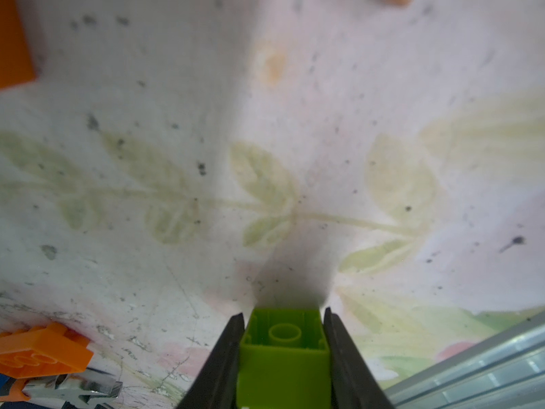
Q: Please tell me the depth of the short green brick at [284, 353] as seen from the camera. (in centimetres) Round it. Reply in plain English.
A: The short green brick at [284, 353] is at a depth of 8 cm.
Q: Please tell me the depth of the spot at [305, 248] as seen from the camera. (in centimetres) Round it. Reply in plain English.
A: The spot at [305, 248] is at a depth of 8 cm.
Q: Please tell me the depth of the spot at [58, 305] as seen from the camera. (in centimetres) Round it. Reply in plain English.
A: The spot at [58, 305] is at a depth of 13 cm.
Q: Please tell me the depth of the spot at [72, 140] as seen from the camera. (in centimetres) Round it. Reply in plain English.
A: The spot at [72, 140] is at a depth of 6 cm.
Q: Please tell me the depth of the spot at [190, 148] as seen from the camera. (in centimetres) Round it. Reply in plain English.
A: The spot at [190, 148] is at a depth of 6 cm.
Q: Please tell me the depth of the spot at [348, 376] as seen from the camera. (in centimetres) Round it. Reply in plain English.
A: The spot at [348, 376] is at a depth of 6 cm.
